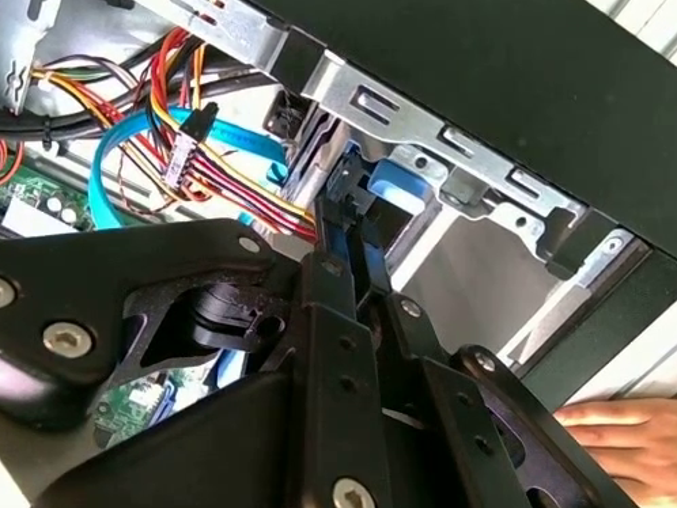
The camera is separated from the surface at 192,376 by 36.4 cm.
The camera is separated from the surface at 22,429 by 6.5 cm.
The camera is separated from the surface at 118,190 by 30.9 cm.
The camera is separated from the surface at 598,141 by 13.7 cm.
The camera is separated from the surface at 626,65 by 12.8 cm.
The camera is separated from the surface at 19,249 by 7.8 cm.
